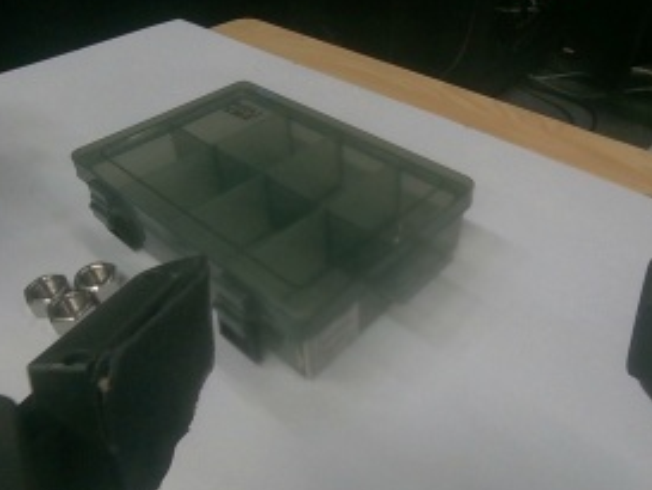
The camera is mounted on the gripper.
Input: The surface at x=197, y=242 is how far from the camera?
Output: About 25.1 cm.
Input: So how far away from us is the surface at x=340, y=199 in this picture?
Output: About 27.8 cm.
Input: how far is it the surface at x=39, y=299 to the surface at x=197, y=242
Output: About 9.3 cm.
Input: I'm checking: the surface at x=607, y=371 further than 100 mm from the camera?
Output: Yes.
